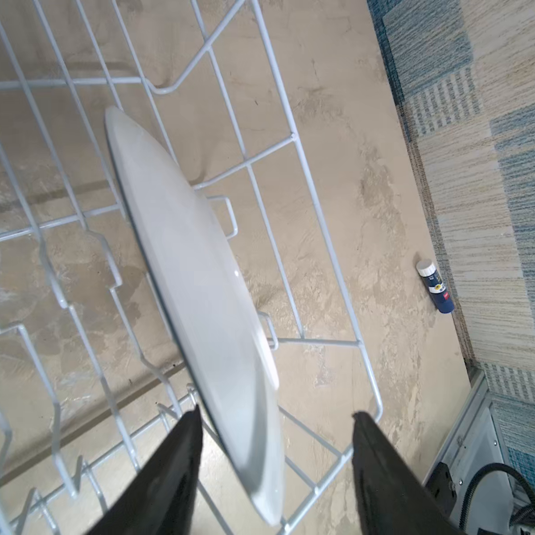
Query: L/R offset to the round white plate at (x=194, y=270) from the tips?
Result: left by 2.3 centimeters
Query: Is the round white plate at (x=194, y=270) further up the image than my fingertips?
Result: yes
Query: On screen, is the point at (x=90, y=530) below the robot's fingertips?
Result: yes
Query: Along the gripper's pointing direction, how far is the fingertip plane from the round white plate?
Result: about 1.6 centimeters
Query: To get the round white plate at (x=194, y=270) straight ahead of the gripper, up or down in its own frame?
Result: up
